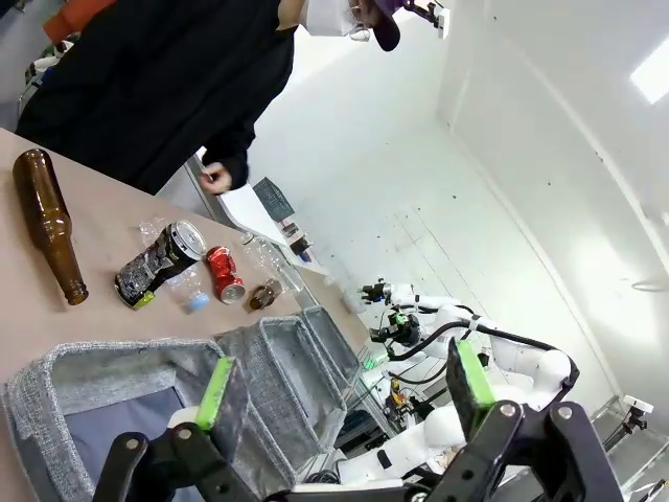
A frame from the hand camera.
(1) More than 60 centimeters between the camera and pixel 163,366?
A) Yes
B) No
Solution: B
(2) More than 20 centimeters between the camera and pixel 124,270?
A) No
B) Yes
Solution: B
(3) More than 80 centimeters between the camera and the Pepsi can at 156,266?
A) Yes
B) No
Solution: B
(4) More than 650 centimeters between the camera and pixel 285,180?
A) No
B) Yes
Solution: A
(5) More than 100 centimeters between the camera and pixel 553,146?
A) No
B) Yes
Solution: B
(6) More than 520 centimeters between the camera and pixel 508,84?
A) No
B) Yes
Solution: A
